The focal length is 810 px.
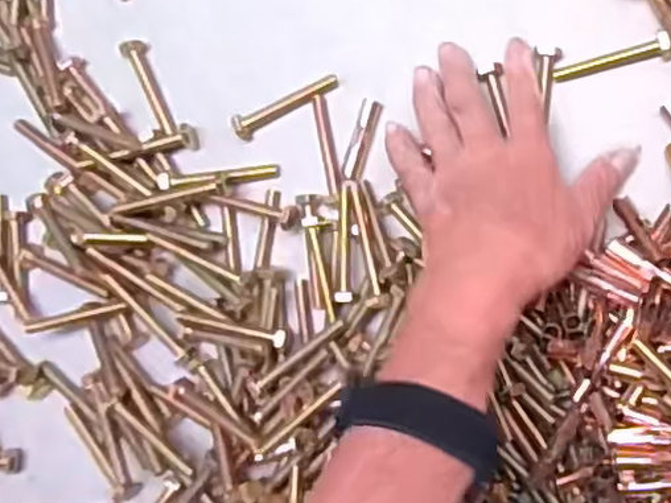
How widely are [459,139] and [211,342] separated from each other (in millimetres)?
193

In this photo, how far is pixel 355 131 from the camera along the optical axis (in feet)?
1.567

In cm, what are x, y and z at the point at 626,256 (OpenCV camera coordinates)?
(15.0, 0.3, 39.7)

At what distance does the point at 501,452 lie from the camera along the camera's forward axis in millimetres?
420

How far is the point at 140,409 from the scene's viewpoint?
51.9cm

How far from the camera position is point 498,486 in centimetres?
41.8

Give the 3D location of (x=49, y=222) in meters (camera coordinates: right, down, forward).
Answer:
(-0.161, -0.019, 0.554)

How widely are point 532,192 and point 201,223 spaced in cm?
21.7

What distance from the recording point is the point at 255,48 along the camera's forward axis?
1.681 feet

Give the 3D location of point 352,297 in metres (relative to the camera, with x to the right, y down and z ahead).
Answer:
(0.013, 0.025, 0.471)

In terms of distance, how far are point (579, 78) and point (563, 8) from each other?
0.041 m

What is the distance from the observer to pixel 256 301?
495 mm

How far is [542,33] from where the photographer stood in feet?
1.428

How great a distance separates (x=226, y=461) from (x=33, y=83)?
26.2 centimetres

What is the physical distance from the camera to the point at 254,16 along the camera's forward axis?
51.1 cm

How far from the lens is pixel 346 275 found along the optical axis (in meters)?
0.479

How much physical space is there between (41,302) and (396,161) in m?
0.248
